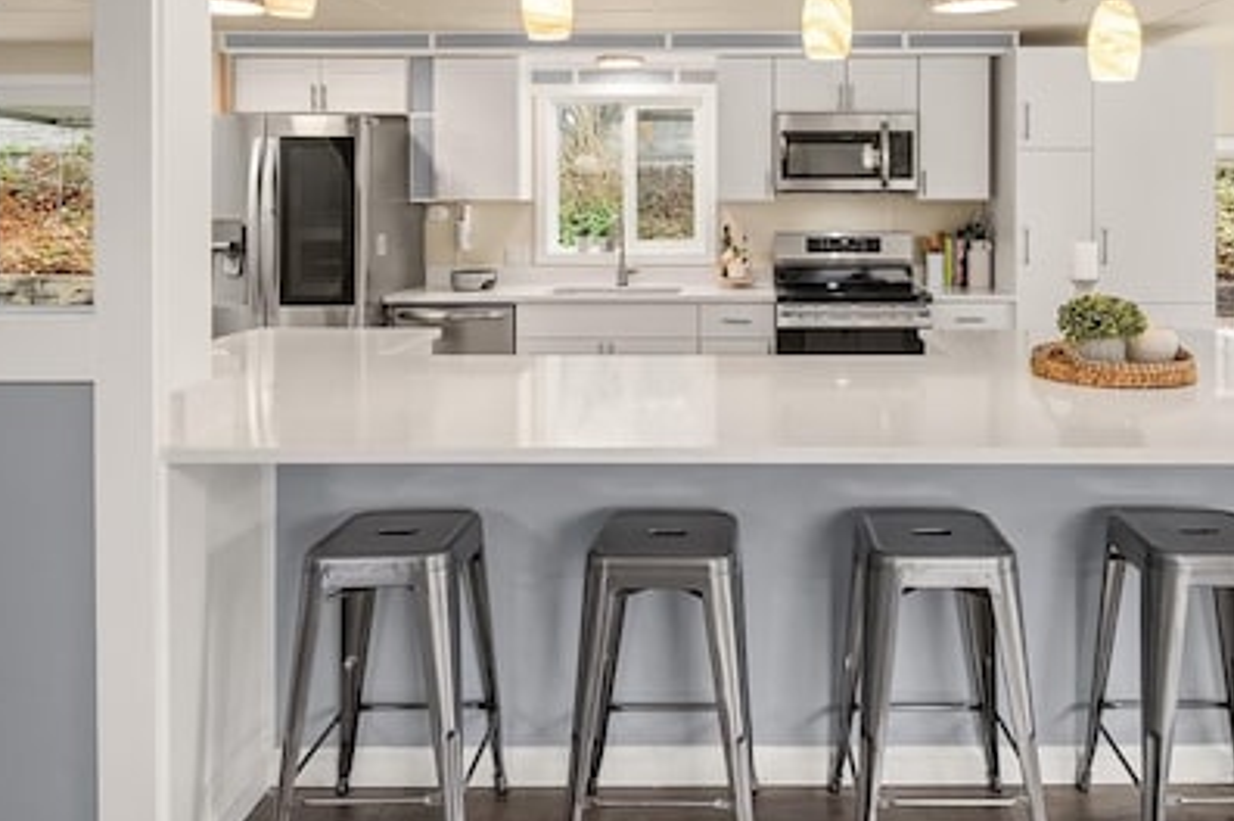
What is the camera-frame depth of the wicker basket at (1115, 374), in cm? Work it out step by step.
Edges: (1029, 361), (1197, 372)
True span across the view ≈ 38.9 cm
Span in the image = sqrt((1197 - 1029)^2 + (372 - 361)^2) = 168 px
Focal length ≈ 1180 px
Depth = focal length * true span / span in the image = 1180 * 38.9 / 168 = 273.2 cm
